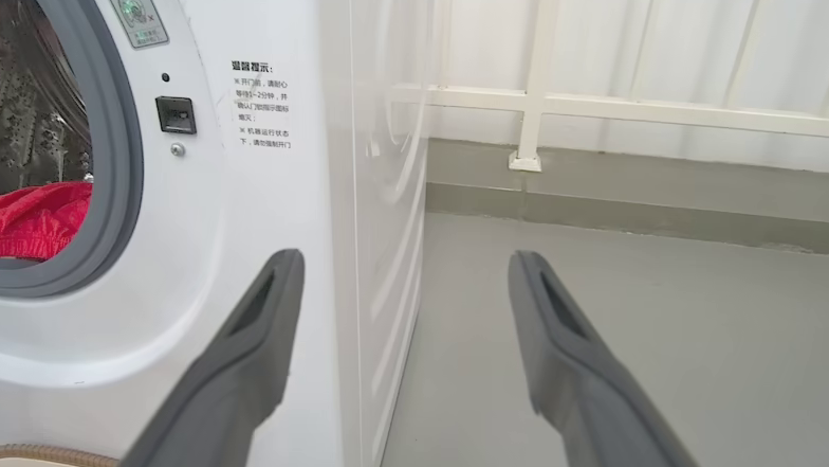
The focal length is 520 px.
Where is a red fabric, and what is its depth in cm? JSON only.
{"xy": [25, 225], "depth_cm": 40.2}
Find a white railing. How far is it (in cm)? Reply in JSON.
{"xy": [529, 100], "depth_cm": 122.6}
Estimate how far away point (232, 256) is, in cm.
33.7
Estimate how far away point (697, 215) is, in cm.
110.8
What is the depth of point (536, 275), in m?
0.10
